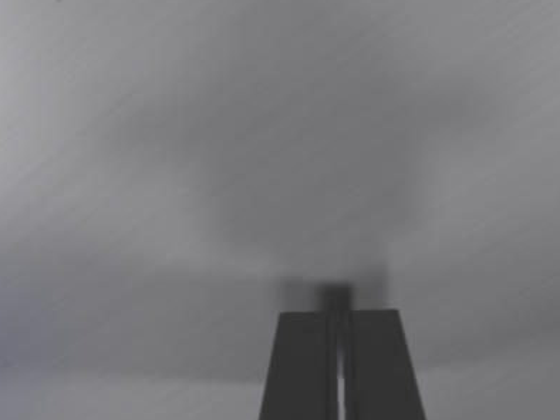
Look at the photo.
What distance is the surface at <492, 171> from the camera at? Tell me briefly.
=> Maybe 8.5 cm.
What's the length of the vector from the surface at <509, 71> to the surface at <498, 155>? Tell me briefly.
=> About 1.2 cm.
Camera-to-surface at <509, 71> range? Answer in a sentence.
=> I'd say 7.8 cm.
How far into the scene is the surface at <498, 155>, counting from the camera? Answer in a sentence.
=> I'd say 8.4 cm.
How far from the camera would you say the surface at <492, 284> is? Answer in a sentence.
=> It's 9.5 cm away.
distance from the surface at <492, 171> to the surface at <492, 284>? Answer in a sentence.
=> It's about 2.1 cm.
